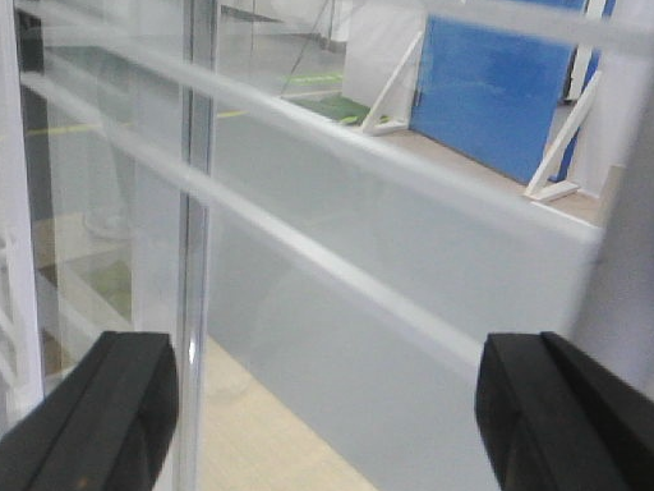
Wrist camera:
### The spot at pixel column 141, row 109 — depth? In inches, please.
17.9 in

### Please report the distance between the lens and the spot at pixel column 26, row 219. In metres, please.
0.766 m

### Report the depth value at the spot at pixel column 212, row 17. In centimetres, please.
38.5 cm

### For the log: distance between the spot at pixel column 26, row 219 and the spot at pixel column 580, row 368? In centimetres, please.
77.3 cm

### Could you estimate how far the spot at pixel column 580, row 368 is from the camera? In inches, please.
4.1 in

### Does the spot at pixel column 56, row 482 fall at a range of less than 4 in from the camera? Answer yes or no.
yes

